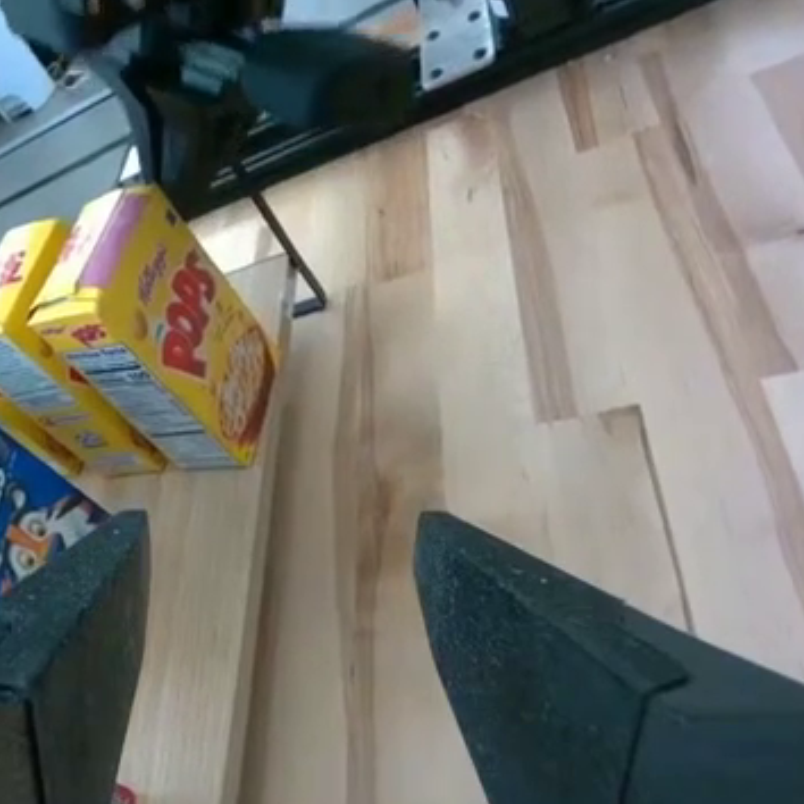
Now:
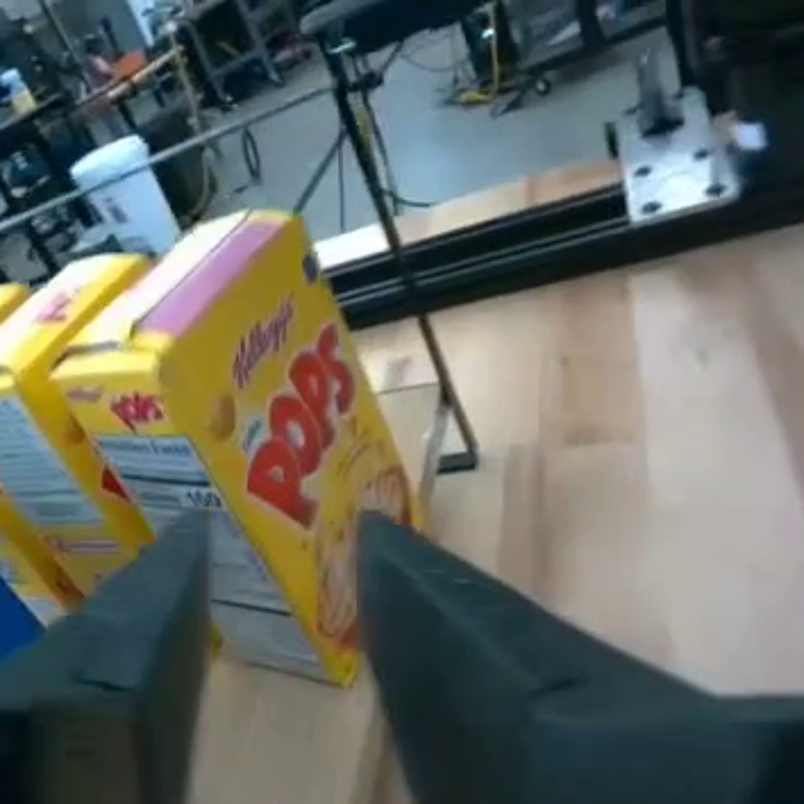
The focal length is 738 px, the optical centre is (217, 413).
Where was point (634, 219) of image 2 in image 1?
[425, 84]
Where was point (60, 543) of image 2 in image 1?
[48, 421]
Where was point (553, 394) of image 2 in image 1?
[374, 240]
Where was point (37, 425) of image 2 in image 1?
[22, 352]
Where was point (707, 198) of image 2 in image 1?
[474, 62]
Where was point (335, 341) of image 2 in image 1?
[196, 258]
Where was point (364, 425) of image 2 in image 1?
[227, 304]
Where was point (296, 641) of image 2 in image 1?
[210, 448]
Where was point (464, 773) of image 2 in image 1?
on the gripper
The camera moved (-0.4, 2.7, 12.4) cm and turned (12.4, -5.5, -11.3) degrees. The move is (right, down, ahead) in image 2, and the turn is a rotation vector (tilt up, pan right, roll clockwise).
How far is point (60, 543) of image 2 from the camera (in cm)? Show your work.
Same point in image 1: (48, 421)
Lens distortion: small
Without the rotation = (48, 421) rotated by (-12.4, 5.5, 11.3) degrees = (104, 554)
Disparity in x = 104 - 60 = 44 px
Pixels from centre = 104 - 217 = -113 px
Depth = (focal length · move right - pixels from centre · move ahead) / disparity = (738 · (-0.4) - (-113) · 12.4) / 44 = (-295.2 - (-1401.2)) / 44 = 1106 / 44 = 25.1 cm
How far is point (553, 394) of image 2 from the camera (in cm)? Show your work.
Same point in image 1: (374, 240)
Lens distortion: small
Without the rotation = (374, 240) rotated by (-12.4, 5.5, 11.3) degrees = (461, 440)
Disparity in x = 461 - 553 = -92 px
Pixels from centre = 461 - 217 = 244 px
Depth = (focal length · move right - pixels from centre · move ahead) / disparity = (738 · (-0.4) - 244 · 12.4) / (-92) = (-295.2 - 3025.6) / (-92) = -3320.8 / (-92) = 36.1 cm
